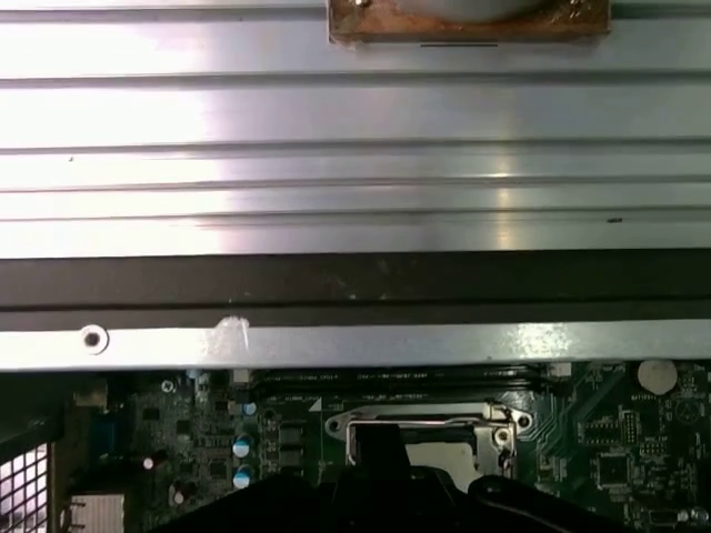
[request] What distance separates the spot at (484, 172) from the camera?
[reply] 25.1 centimetres.
[request] Farther one, the cpu seen at (444, 453) or the spot at (498, 340)?
[reply] The cpu seen at (444, 453).
[request] Where along the depth axis is the spot at (697, 130), counting from the camera?
[reply] 25.1 centimetres.
[request] The spot at (166, 352) is how far from the camera?
[reply] 7.1 centimetres.
[request] Is the spot at (89, 107) less than 20 centimetres away from where the picture was taken? Reply YES or NO.
[reply] NO.
[request] What distance separates the spot at (531, 370) from the camera?
[reply] 21.6 centimetres.
[request] The spot at (379, 88) is how far from the camera?
[reply] 24.9 centimetres.
